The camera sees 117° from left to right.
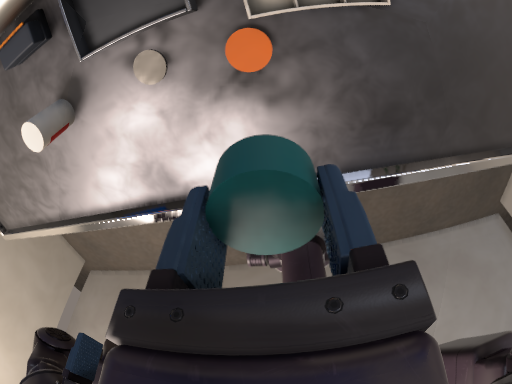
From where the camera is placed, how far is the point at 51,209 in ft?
1.643

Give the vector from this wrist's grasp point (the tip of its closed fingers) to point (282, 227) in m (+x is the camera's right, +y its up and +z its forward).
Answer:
(0.006, -0.010, -0.016)

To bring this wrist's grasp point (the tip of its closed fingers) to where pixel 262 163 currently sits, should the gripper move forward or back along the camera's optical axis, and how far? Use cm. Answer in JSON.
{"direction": "back", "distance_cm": 3.3}

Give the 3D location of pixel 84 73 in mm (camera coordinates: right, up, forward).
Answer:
(-271, 187, 300)

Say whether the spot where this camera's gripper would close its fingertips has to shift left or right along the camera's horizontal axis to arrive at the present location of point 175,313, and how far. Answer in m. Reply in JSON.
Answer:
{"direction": "left", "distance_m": 0.029}

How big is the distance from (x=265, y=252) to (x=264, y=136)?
0.193 ft

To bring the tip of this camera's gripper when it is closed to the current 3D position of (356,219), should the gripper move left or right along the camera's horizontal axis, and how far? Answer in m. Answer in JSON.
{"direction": "right", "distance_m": 0.029}

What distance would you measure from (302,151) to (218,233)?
57mm

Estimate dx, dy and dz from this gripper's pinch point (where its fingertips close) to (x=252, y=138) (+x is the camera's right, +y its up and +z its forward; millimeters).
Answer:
(-8, 31, -15)

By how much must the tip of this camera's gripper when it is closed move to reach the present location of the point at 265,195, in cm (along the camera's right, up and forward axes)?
(-0.2, 0.5, -2.8)

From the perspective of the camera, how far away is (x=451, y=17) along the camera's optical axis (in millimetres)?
225

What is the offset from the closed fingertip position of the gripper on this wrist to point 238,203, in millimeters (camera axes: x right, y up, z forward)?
(-14, 1, -25)

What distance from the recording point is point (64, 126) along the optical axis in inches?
12.73

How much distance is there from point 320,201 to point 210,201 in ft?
0.154

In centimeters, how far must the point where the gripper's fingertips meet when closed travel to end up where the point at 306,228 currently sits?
2.6

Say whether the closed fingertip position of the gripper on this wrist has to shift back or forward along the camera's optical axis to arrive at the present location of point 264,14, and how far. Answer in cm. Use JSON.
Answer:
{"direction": "forward", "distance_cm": 11.1}

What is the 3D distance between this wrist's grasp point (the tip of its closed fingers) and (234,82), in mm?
251

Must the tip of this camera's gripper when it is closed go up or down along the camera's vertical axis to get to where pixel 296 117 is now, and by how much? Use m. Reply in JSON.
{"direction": "up", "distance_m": 0.116}

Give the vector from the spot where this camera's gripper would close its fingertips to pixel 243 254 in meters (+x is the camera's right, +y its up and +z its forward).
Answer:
(-0.106, -0.495, 1.836)

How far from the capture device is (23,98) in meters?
0.311
